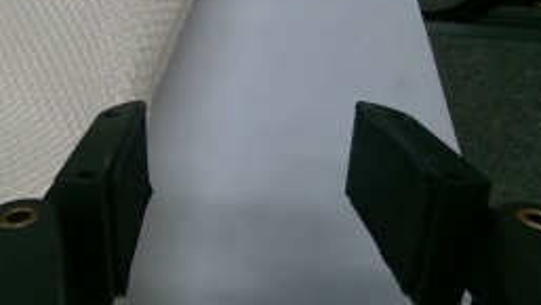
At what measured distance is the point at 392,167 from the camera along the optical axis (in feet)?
0.29

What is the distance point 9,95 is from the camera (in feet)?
0.55

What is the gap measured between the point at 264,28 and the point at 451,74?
1.16 m

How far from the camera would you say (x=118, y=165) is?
0.248ft

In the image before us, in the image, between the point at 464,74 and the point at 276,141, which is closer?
the point at 276,141

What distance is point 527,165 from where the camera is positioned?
1.08 meters

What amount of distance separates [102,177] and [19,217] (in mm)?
14

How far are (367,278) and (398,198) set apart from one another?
53 millimetres

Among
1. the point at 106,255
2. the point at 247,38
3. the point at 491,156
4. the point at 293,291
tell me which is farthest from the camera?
the point at 491,156

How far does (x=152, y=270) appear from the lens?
12.9 centimetres

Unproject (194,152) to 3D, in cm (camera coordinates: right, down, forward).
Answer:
(-2.6, 0.0, 15.4)

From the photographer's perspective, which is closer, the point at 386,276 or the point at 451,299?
the point at 451,299

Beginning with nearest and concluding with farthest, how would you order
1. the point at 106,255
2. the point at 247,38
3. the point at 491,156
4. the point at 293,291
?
the point at 106,255 < the point at 293,291 < the point at 247,38 < the point at 491,156

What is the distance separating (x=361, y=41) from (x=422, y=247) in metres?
0.13

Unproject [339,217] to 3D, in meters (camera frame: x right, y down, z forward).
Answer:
(0.020, 0.019, 0.142)

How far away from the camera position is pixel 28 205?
68mm

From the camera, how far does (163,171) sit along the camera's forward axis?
0.15 m

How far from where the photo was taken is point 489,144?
1108mm

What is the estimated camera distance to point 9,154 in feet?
0.49

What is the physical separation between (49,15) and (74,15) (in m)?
0.01

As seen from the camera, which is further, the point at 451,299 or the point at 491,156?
the point at 491,156

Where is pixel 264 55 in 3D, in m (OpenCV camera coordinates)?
(-0.003, -0.039, 0.183)

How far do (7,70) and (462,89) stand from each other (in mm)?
1196
